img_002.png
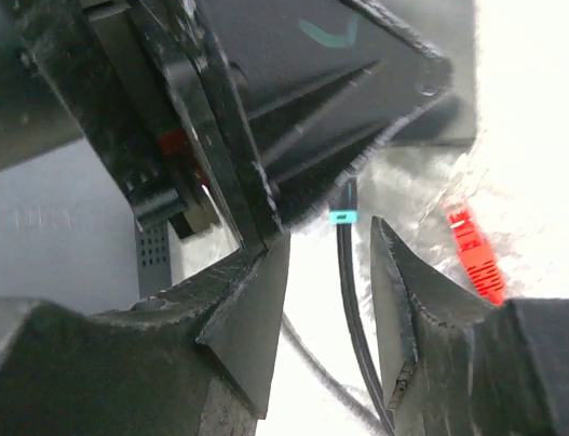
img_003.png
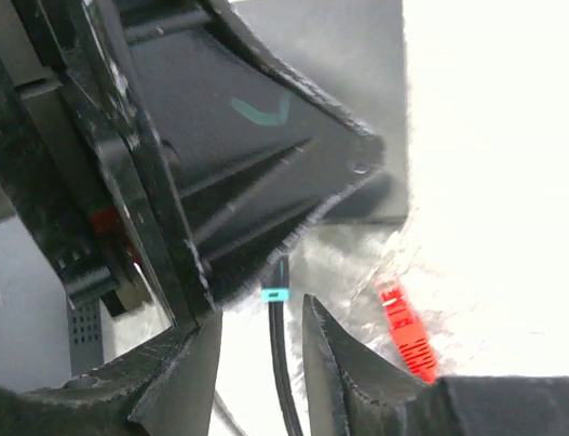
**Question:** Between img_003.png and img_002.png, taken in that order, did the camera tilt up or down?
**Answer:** down

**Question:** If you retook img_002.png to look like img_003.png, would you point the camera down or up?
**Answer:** up

